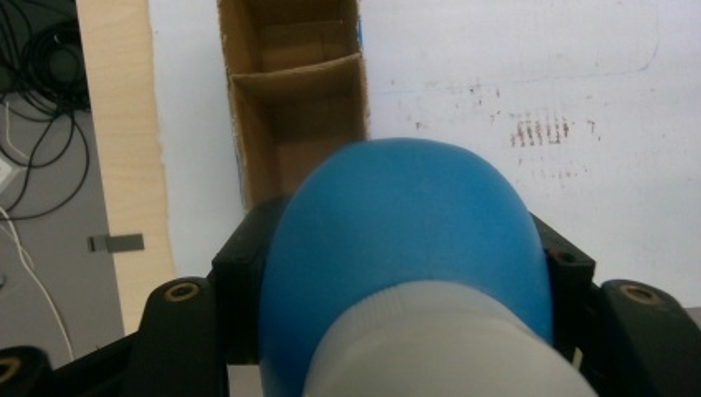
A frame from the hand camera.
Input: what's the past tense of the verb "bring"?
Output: The past tense of "bring" is "brought".
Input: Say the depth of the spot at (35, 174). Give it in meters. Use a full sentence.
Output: Relative to the camera, the spot at (35, 174) sits at a depth of 1.041 m.
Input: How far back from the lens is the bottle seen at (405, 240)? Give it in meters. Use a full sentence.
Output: The bottle seen at (405, 240) appears at a camera distance of 0.067 m.
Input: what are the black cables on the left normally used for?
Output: carrying power or data
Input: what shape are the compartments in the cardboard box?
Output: They are roughly rectangular.
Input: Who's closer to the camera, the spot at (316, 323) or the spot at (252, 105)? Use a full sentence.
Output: Between the spot at (316, 323) and the spot at (252, 105), the one more in the foreground is the spot at (316, 323).
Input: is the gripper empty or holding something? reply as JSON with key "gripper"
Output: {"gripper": "holding something"}
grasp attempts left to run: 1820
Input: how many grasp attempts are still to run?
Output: 1820 attempts
